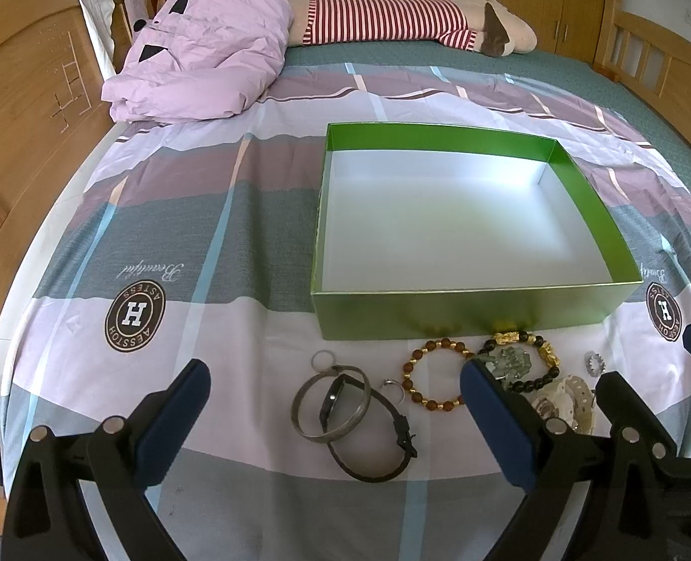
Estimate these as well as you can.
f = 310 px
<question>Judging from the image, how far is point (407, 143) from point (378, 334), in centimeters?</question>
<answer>approximately 20.6 cm</answer>
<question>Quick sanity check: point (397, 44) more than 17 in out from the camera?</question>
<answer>yes</answer>
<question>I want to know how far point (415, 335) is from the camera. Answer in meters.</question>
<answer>approximately 0.229 m</answer>
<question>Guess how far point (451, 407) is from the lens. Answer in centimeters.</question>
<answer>approximately 20.0 cm</answer>
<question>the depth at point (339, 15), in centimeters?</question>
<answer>approximately 66.9 cm</answer>
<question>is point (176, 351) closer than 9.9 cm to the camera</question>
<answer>no</answer>
